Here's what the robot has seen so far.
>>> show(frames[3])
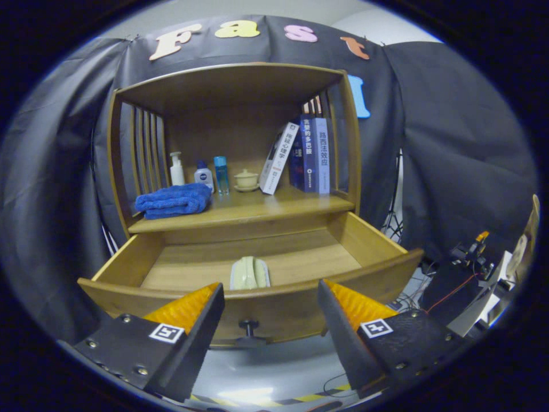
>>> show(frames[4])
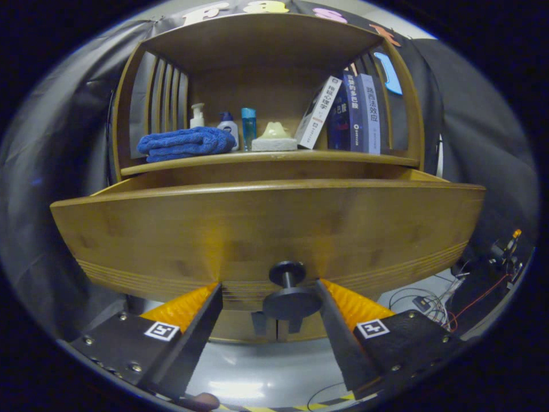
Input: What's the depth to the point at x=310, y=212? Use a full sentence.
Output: Looking through the camera, the point at x=310, y=212 is about 11.9 cm away.
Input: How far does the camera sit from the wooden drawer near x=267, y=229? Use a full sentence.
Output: The camera is separated from the wooden drawer near x=267, y=229 by 12.2 cm.
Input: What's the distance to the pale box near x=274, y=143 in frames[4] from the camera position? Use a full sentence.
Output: Seen from the camera, the pale box near x=274, y=143 in frames[4] lies at a depth of 27.4 cm.
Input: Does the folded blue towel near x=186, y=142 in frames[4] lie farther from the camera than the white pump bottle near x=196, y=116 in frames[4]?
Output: No
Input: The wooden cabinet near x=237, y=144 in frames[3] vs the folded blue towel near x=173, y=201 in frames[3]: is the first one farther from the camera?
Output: Yes
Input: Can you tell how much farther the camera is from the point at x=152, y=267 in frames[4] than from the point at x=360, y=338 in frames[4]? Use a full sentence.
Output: The extra depth of the point at x=152, y=267 in frames[4] over the point at x=360, y=338 in frames[4] is 7.4 cm.
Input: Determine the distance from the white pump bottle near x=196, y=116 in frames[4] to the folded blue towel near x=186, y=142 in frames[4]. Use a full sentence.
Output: The estimated distance from the folded blue towel near x=186, y=142 in frames[4] to the white pump bottle near x=196, y=116 in frames[4] is 27.0 cm.
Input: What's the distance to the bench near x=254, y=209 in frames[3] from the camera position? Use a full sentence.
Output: The distance between the lens and the bench near x=254, y=209 in frames[3] is 42.3 cm.
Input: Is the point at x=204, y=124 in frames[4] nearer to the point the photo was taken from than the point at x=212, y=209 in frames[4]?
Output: No
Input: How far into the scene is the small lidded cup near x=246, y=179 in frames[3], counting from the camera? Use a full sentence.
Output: The distance between the camera and the small lidded cup near x=246, y=179 in frames[3] comes out to 58.6 cm.
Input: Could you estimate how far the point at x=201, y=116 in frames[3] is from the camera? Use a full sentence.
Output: The range from the camera to the point at x=201, y=116 in frames[3] is 59.3 cm.
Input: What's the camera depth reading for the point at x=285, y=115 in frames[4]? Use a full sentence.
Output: The depth of the point at x=285, y=115 in frames[4] is 54.1 cm.
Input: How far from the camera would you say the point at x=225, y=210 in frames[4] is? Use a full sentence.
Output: The scene depth at the point at x=225, y=210 in frames[4] is 11.5 cm.
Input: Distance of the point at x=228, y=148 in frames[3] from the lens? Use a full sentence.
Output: The distance between the camera and the point at x=228, y=148 in frames[3] comes out to 65.0 cm.
